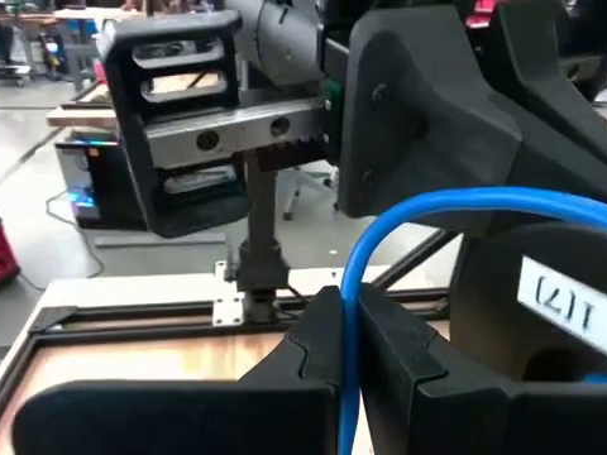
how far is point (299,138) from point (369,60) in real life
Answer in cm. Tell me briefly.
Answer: Straight-line distance, point (369,60) to point (299,138): 3 cm.
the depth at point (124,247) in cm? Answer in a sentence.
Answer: Point (124,247) lies at roughly 229 cm from the camera.
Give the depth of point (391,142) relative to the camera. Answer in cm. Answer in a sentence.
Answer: Point (391,142) is at a depth of 11 cm.
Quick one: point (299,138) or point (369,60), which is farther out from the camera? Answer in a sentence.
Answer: Between point (369,60) and point (299,138), the object deeper in the scene is point (299,138).
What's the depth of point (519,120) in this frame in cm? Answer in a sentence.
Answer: The estimated depth of point (519,120) from the camera is 10 cm.
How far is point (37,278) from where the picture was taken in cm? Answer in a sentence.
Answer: In this image, the depth of point (37,278) is roughly 203 cm.
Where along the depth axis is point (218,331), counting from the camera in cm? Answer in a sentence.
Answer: Point (218,331) is at a depth of 71 cm.
